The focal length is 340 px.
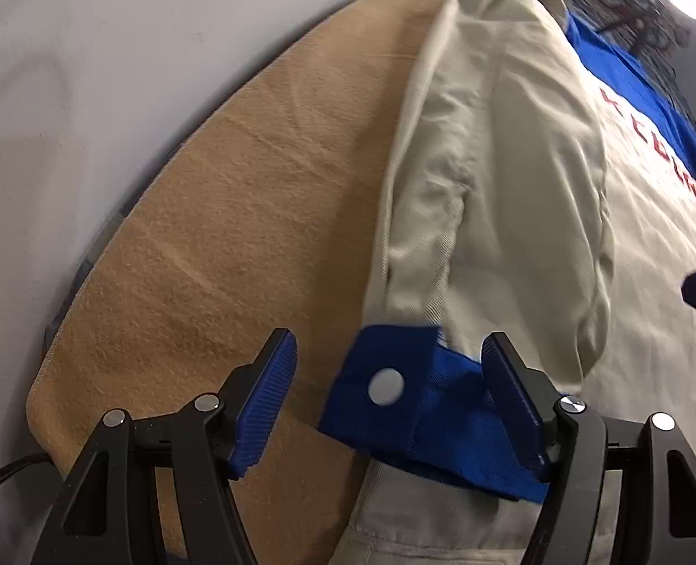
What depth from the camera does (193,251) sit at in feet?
0.453

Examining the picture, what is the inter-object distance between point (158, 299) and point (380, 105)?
151 mm

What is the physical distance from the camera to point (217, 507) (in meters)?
0.050

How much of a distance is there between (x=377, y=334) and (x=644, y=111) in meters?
0.578

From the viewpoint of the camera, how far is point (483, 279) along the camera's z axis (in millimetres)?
155

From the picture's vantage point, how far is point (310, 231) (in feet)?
0.485

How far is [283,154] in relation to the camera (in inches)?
6.05

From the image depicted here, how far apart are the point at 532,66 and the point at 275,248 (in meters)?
0.211

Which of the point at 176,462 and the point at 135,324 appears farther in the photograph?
the point at 135,324

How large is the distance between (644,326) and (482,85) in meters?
0.218

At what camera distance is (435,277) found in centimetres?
14.1

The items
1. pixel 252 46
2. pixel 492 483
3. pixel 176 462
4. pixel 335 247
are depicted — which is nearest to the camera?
pixel 176 462

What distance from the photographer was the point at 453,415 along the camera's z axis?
4.63 inches

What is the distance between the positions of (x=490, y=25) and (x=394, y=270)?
0.730 feet

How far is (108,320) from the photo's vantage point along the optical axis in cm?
12.2

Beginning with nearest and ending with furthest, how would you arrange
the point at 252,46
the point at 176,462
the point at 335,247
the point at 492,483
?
1. the point at 176,462
2. the point at 492,483
3. the point at 335,247
4. the point at 252,46

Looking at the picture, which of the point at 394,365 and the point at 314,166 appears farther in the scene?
the point at 314,166

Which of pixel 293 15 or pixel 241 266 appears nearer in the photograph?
pixel 241 266

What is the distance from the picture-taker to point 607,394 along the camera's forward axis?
153mm

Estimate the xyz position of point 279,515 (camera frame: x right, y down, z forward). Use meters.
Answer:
(-0.031, 0.097, 0.114)

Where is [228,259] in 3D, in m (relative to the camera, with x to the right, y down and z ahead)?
(-0.052, -0.009, 0.140)

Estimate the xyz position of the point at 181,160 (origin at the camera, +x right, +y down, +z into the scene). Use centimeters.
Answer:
(-8.6, -5.9, 14.8)

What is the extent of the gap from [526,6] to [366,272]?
11.44 inches
